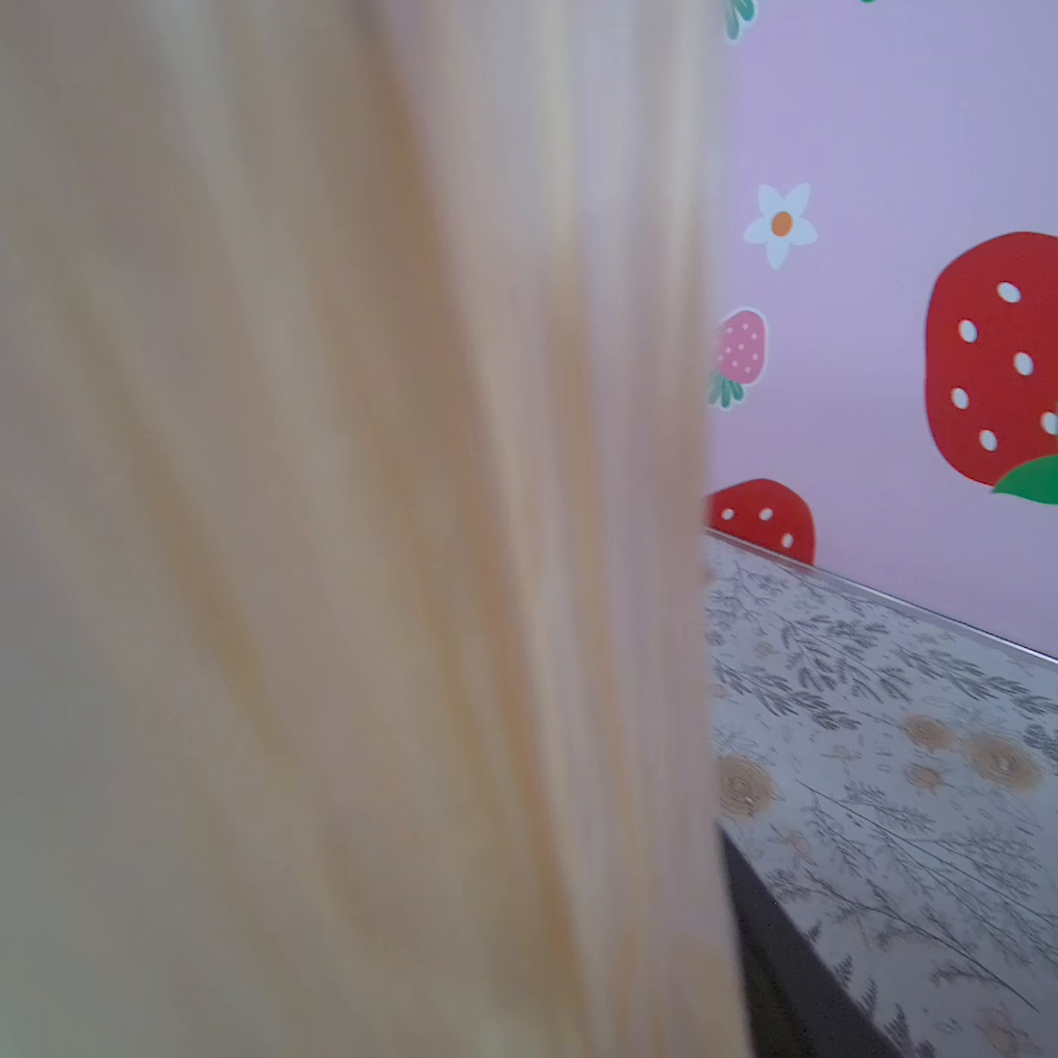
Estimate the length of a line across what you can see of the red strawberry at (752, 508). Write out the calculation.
True size ≈ 10.8 cm
Endpoints: (713, 494), (814, 531)
Apparent size = √((814 − 713)² + (531 − 494)²) = 108 px
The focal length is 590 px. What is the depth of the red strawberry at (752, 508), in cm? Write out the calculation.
Distance = focal length × true size ÷ apparent size = 590 × 10.8 ÷ 108 = 59.0 cm
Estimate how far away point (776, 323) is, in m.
0.54
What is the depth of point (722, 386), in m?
0.61
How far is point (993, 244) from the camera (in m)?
0.41
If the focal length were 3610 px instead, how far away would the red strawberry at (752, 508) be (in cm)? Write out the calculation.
Distance = focal length × true size ÷ apparent size = 3610 × 10.8 ÷ 108 = 361.0 cm
